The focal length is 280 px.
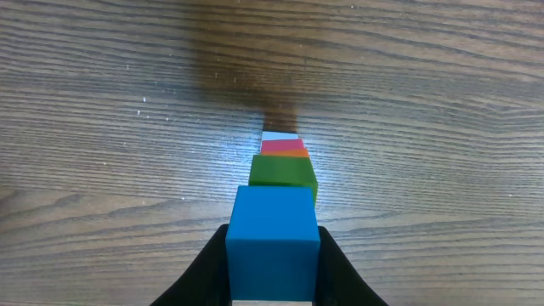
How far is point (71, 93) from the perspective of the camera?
7.59 inches

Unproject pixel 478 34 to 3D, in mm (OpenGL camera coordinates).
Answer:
(134, 79, -178)

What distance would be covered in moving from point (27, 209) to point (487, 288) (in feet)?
1.341

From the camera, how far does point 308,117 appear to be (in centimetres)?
19.8

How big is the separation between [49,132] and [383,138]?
0.246m

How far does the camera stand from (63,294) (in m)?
0.260

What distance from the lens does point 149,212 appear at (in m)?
0.227

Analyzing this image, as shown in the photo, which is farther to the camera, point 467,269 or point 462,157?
point 467,269

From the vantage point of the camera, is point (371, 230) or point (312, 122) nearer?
point (312, 122)

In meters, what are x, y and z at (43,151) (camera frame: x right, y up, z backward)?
(-0.173, 0.003, -0.208)

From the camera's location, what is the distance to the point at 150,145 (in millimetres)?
206

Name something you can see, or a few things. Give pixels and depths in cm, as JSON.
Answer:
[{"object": "blue cube", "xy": [272, 229], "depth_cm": 8.1}, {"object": "green cube", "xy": [286, 172], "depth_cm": 11.2}]

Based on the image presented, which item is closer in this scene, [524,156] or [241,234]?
[241,234]

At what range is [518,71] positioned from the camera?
18.6cm

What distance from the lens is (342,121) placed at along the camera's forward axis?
199mm

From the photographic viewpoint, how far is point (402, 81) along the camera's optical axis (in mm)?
188

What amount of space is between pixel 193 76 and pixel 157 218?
0.120 meters

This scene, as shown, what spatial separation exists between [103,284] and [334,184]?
23.1cm
